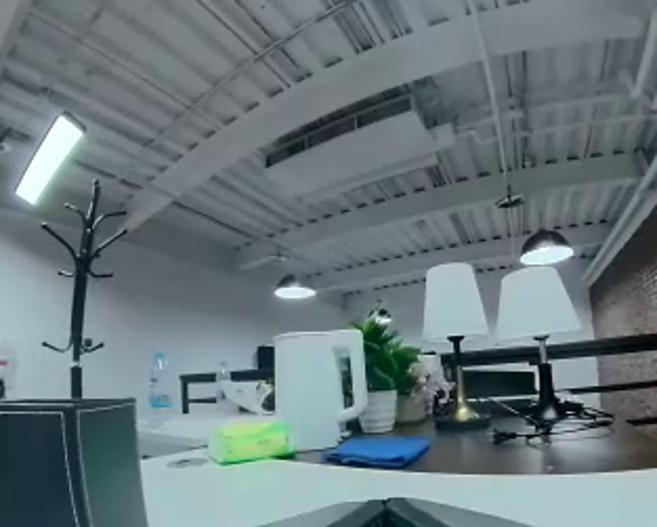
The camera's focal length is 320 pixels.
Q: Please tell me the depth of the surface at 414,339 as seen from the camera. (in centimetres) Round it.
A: roughly 489 cm
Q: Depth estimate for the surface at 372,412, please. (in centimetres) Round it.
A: roughly 68 cm
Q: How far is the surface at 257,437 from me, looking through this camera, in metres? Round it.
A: roughly 0.48 m
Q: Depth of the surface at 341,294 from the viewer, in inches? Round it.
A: roughly 249 in
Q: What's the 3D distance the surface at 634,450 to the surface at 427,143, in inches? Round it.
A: roughly 109 in
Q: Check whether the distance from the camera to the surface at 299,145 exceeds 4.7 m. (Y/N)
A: N
